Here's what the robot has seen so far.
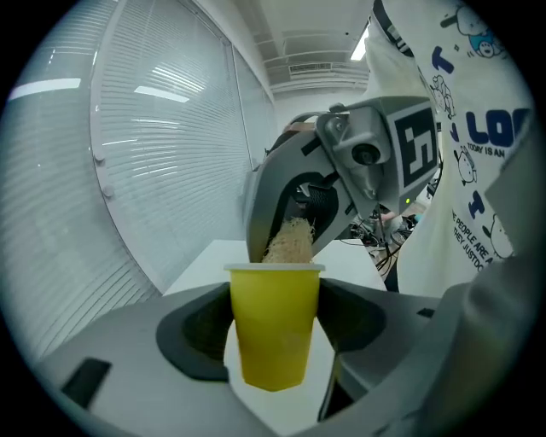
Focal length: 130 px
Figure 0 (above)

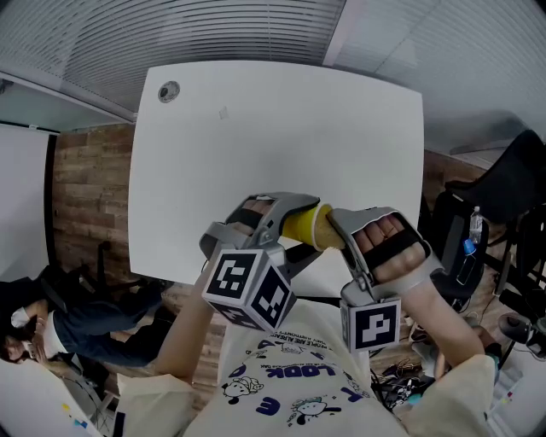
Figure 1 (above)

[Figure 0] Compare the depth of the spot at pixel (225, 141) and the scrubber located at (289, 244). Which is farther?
the spot at pixel (225, 141)
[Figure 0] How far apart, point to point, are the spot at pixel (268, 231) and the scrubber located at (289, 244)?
2.0 cm
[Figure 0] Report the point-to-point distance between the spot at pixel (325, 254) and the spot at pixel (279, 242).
32.4 cm
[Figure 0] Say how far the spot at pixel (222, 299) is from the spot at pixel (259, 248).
4.9 cm
